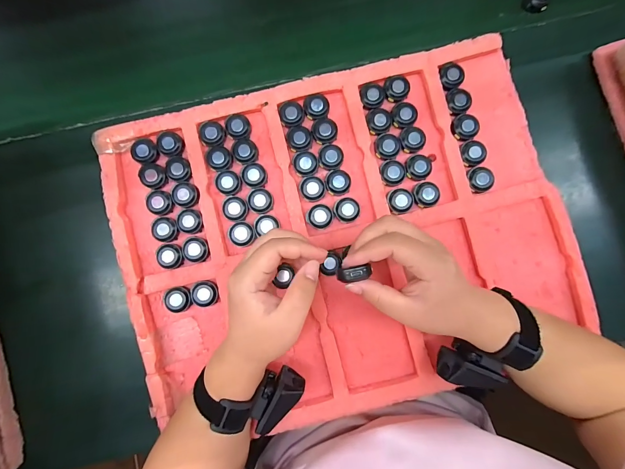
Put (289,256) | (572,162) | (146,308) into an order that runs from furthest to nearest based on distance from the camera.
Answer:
(572,162) → (146,308) → (289,256)

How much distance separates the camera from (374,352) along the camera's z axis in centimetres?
34.6

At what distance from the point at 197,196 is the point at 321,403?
27.4 cm

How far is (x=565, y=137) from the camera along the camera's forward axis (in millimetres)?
399

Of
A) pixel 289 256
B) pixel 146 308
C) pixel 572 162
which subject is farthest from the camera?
pixel 572 162

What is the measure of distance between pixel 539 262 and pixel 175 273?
0.420 meters

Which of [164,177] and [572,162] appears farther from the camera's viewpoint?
[572,162]

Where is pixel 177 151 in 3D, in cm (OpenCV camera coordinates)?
(-15.9, -9.8, 35.0)

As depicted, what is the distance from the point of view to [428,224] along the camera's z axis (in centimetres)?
34.6

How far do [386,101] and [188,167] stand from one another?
0.249 m

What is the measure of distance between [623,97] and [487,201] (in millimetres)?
206

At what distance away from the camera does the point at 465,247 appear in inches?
13.79

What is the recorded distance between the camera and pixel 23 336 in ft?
1.230

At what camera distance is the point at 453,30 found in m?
0.404

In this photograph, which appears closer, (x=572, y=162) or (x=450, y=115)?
(x=450, y=115)

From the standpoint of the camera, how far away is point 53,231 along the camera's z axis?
1.368 ft

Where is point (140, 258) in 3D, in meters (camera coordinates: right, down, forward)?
(-0.202, 0.029, 0.350)

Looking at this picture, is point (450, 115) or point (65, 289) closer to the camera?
point (450, 115)

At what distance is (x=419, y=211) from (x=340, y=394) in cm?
22.5

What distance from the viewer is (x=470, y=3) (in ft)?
1.340

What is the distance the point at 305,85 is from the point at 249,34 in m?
0.153

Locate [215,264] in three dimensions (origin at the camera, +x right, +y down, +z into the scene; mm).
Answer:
(-112, 34, 342)

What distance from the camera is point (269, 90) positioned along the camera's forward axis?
350 millimetres
